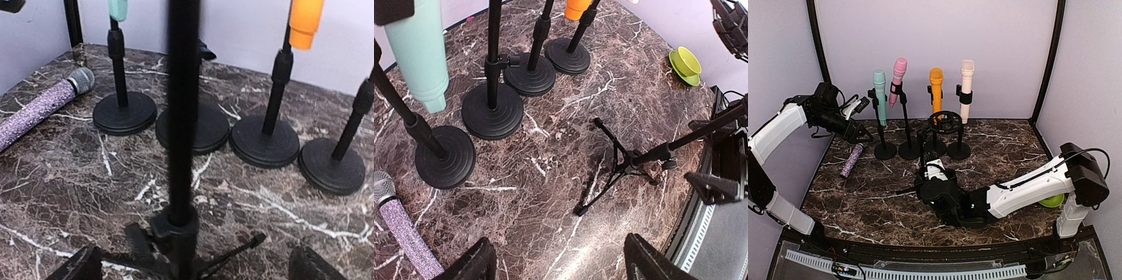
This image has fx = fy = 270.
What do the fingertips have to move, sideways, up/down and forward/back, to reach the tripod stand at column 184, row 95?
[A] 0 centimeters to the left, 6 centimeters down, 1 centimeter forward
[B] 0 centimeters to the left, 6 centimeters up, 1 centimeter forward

B

